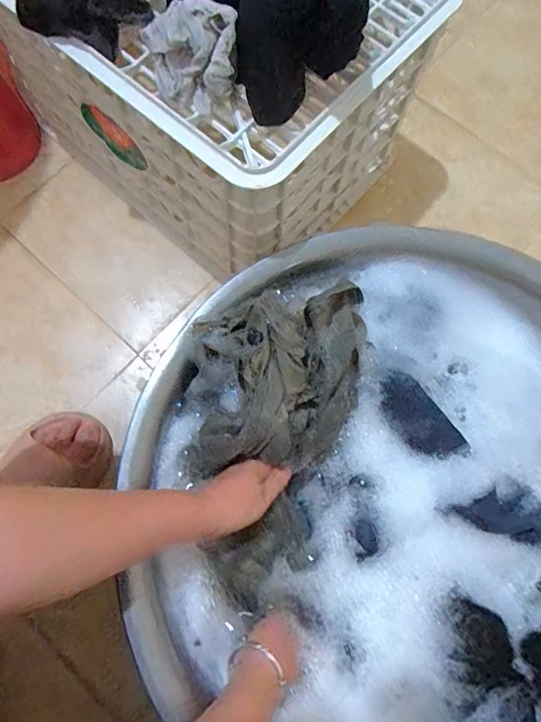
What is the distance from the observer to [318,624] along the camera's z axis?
460 mm

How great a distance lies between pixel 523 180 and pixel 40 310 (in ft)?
2.531

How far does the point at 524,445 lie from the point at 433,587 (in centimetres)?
17.9

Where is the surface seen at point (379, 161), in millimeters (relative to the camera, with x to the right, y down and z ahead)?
(161, -297, 682)

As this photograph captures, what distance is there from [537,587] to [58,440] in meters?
0.538

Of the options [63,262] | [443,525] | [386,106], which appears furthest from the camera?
[63,262]

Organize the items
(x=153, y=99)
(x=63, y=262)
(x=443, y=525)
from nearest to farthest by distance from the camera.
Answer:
(x=153, y=99)
(x=443, y=525)
(x=63, y=262)

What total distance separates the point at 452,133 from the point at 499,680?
72.4 cm

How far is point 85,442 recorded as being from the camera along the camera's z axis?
22.47 inches

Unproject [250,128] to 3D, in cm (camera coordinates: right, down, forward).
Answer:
(-1.9, -22.1, 42.8)

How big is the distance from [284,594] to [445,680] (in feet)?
0.517

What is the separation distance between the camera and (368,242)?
0.500m

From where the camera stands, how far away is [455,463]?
0.490 metres

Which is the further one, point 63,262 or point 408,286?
point 63,262

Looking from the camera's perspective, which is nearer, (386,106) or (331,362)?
(331,362)

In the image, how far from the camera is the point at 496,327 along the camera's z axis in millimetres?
525

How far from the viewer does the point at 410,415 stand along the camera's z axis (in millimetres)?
497

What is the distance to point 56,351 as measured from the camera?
0.651 meters

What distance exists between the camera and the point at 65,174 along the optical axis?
0.705m

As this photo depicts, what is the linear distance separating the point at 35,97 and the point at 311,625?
838 mm

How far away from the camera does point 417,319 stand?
51.9cm

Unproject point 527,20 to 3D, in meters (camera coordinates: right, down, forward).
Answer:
(0.453, -0.604, 0.807)

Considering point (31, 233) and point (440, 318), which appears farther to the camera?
point (31, 233)
